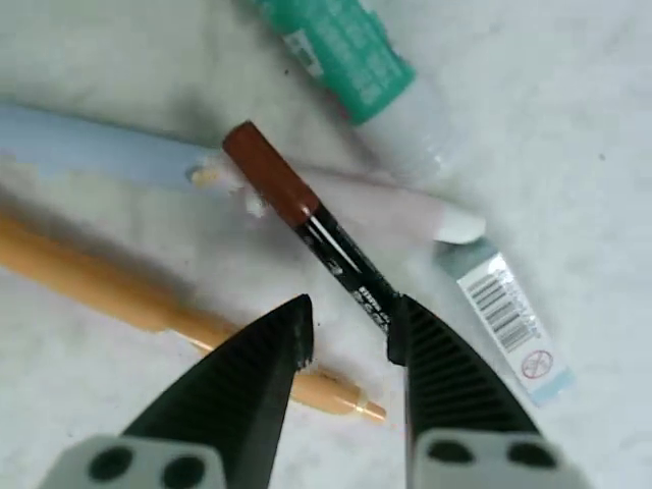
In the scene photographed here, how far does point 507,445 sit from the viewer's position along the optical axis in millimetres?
74

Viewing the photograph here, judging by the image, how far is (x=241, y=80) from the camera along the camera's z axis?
0.412 feet

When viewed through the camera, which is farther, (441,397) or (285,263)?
(285,263)

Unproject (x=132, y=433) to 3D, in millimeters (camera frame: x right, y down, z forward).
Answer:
(-36, 33, 82)

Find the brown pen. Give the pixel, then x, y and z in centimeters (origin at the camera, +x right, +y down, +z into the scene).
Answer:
[306,219], at (-0.8, -0.7, 12.8)

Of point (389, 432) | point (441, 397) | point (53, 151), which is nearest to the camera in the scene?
point (441, 397)

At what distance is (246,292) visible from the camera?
0.478ft

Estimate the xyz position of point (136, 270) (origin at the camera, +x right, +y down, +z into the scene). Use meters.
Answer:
(-0.059, 0.008, 0.137)

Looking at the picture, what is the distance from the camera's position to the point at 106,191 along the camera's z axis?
128 mm

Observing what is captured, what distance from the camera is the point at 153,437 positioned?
3.20 inches

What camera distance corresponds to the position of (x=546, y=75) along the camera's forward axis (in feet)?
0.463

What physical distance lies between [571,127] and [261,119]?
0.323ft

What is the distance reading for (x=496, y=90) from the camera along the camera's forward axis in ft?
0.458

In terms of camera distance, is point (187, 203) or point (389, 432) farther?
point (389, 432)

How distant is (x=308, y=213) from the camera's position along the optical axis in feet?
0.419

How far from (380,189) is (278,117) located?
0.123 feet

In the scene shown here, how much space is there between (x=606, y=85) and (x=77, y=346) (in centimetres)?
18.3

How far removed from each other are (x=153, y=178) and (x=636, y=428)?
8.51 inches
